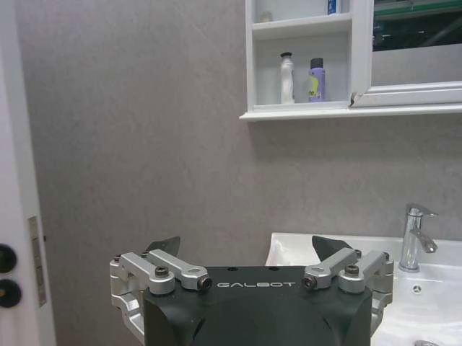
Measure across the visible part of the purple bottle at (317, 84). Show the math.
Actual size ≈ 11.9 cm
Edges: (317, 58), (317, 101)
Size in pixels = 101 - 58 = 43 px
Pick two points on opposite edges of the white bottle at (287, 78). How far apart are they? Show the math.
Actual size ≈ 14.5 cm
Edges: (287, 52), (287, 103)
Size in pixels = 103 - 52 = 51 px
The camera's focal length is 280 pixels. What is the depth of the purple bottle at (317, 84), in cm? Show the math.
Depth = focal length × actual size / size in pixels = 280 × 11.9 / 43 = 77.5 cm
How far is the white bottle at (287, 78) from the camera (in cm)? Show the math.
Depth = focal length × actual size / size in pixels = 280 × 14.5 / 51 = 79.6 cm
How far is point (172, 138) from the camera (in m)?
0.97
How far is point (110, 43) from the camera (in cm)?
97.4
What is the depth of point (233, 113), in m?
0.91
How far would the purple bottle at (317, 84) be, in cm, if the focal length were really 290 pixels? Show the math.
Depth = focal length × actual size / size in pixels = 290 × 11.9 / 43 = 80.3 cm
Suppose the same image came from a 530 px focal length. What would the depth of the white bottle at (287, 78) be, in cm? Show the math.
Depth = focal length × actual size / size in pixels = 530 × 14.5 / 51 = 150.7 cm
